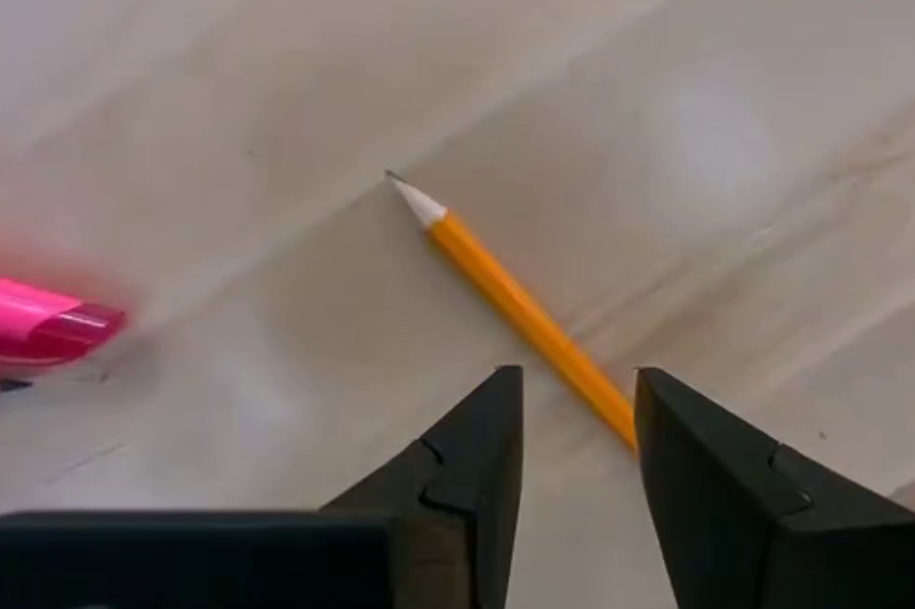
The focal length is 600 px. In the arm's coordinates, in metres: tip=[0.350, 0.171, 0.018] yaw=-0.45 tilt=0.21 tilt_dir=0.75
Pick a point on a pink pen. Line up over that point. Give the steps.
Pink pen: pixel (19, 315)
Going straight down, the gripper lands at: (570, 358)
Gap right in the picture: about -0.113 m
Gap up in the picture: about 0.013 m
Picture right, in the arm's axes = (cos(yaw), sin(yaw)) = (cos(-0.45), sin(-0.45)) = (0.900, -0.435)
Picture up, in the arm's axes = (-sin(yaw), cos(yaw)) = (0.435, 0.900)
Move = gap right * picture right + gap up * picture up = -0.113 * (0.900, -0.435) + 0.013 * (0.435, 0.900) = (-0.096, 0.061) m
Goal = tip + move = (0.350, 0.171) + (-0.096, 0.061) = (0.254, 0.232) m
Distance to move = sqrt((-0.096)^2 + 0.061^2) = 0.114 m
Lined up to begin with (within 0.02 m)? 0.114 >= 0.02, so no
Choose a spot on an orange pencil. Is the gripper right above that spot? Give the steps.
Orange pencil: pixel (516, 308)
Going straight down, the gripper lands at: (570, 358)
Gap right in the picture: about -0.012 m
Gap up in the picture: about 0.012 m
Picture right, in the arm's axes = (cos(yaw), sin(yaw)) = (cos(-0.45), sin(-0.45)) = (0.900, -0.435)
Picture up, in the arm's axes = (-sin(yaw), cos(yaw)) = (0.435, 0.900)
Move = gap right * picture right + gap up * picture up = -0.012 * (0.900, -0.435) + 0.012 * (0.435, 0.900) = (-0.006, 0.016) m
Goal = tip + move = (0.350, 0.171) + (-0.006, 0.016) = (0.344, 0.187) m
Distance to move = sqrt((-0.006)^2 + 0.016^2) = 0.017 m
Lined up (within 0.02 m)? 0.017 < 0.02, so yes
